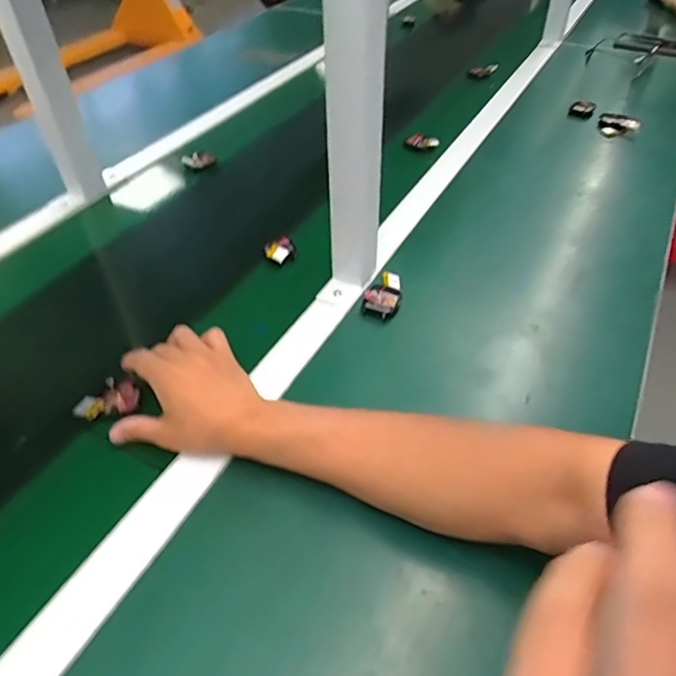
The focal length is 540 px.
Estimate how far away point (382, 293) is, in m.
0.604
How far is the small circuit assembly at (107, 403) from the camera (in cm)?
50.2
